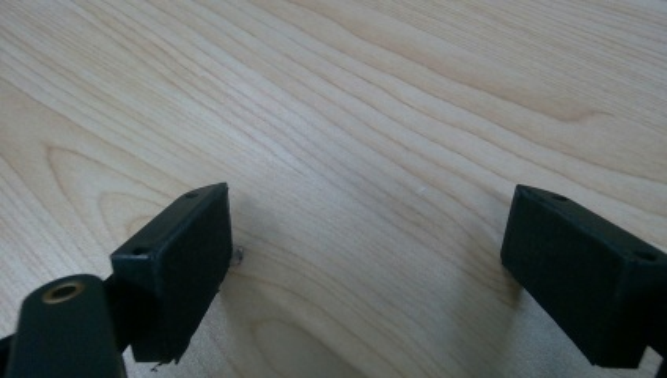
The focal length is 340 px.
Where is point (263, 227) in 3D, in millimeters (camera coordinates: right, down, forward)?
(-22, 12, 106)

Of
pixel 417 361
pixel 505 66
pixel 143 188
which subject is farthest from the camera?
pixel 505 66

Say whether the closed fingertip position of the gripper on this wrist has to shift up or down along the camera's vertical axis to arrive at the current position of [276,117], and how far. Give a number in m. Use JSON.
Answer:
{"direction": "up", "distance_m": 0.033}

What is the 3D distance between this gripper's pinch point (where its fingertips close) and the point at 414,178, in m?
0.021

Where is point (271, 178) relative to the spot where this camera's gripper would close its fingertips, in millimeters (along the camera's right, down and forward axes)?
(-29, -10, 2)

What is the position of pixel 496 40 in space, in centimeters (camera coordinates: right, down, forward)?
(6.9, -6.3, 14.4)

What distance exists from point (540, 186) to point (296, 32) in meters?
0.113

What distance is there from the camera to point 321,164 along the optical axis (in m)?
0.116

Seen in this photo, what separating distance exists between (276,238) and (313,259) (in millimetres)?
13

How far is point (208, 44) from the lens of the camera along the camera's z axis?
0.144 metres

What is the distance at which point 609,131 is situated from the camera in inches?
4.79

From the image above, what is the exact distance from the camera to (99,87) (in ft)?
0.438

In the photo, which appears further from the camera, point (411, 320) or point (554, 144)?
point (554, 144)

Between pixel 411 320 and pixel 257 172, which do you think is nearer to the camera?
pixel 411 320

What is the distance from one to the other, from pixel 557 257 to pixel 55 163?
0.152 metres

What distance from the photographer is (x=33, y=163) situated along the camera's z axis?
0.385ft

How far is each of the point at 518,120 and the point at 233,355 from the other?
0.121 metres

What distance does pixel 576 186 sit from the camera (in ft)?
0.366

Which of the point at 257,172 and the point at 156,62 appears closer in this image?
the point at 257,172

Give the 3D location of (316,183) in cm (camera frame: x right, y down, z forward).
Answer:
(-0.5, -0.2, 11.3)

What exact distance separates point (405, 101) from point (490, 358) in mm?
88

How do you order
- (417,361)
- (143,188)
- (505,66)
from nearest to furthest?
(417,361) → (143,188) → (505,66)

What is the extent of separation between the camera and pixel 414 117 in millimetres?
125

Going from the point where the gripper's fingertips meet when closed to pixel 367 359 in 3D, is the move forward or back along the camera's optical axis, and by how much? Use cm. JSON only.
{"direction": "back", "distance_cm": 2.4}

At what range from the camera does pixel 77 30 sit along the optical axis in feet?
0.488

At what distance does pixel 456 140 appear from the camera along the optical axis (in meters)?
0.120

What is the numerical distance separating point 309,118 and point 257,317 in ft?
0.228
